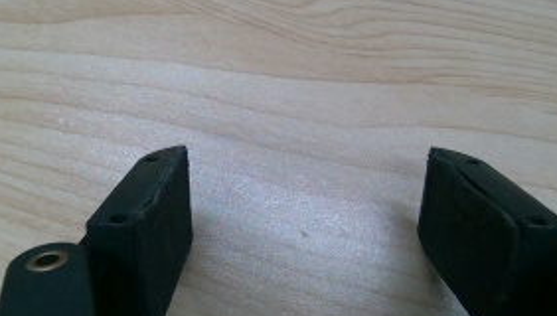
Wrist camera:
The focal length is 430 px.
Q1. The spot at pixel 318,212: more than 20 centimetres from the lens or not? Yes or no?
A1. no

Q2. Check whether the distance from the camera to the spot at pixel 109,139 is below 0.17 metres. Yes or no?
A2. yes

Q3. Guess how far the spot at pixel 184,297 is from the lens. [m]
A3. The camera is 0.098 metres from the spot at pixel 184,297.

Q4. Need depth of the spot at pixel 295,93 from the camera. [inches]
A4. Looks like 5.1 inches.

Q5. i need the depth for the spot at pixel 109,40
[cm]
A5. The depth is 13.8 centimetres.

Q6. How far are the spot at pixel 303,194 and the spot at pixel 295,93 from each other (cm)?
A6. About 3.3 centimetres.

